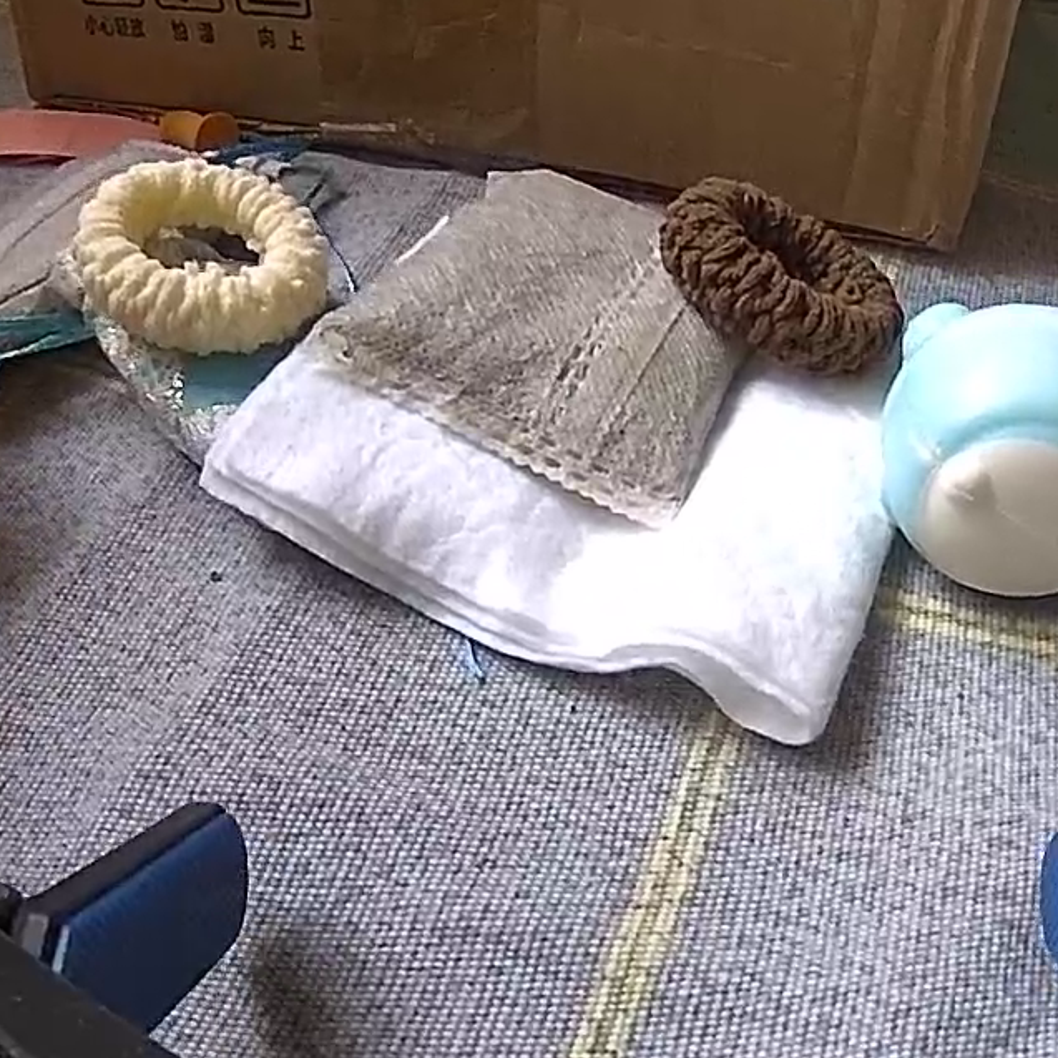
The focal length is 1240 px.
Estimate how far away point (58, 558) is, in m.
0.194
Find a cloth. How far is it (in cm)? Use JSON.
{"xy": [537, 329], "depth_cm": 20.8}
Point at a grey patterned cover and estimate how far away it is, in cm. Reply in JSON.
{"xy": [555, 915], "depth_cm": 15.8}
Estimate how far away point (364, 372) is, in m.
0.201
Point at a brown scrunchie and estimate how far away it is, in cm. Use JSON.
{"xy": [758, 269], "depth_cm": 21.3}
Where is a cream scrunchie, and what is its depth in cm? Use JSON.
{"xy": [205, 308], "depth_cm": 19.4}
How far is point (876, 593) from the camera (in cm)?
20.1
